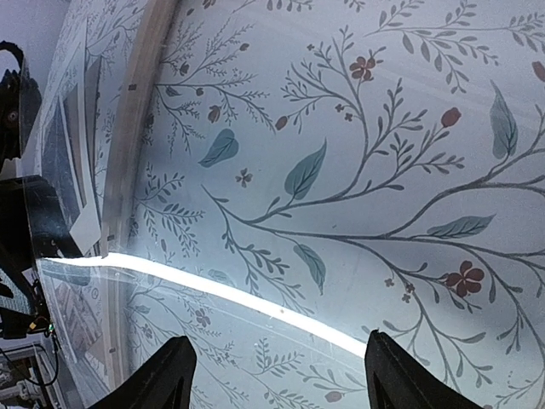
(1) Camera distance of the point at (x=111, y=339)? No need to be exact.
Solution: 0.23 metres.
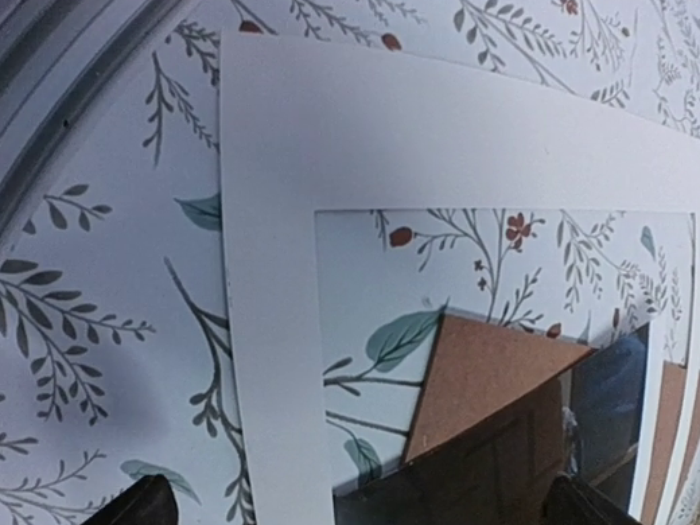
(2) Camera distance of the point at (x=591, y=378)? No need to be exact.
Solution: 0.18 metres.
